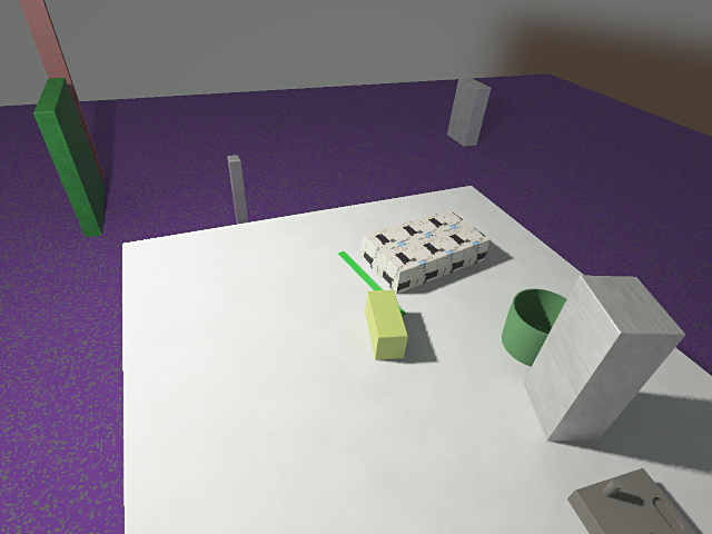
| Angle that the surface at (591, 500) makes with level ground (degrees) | 1 |
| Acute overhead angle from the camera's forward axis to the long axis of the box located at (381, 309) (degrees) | 11 |
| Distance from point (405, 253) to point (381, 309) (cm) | 16 |
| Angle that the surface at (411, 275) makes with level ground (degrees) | 89 |
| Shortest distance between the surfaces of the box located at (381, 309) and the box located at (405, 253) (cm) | 5 |
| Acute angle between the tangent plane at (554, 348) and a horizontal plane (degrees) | 90 |
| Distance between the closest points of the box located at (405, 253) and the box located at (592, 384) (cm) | 26 |
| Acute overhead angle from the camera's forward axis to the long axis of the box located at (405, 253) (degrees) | 56 |
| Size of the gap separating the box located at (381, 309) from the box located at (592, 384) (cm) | 19 |
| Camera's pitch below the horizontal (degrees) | 39 |
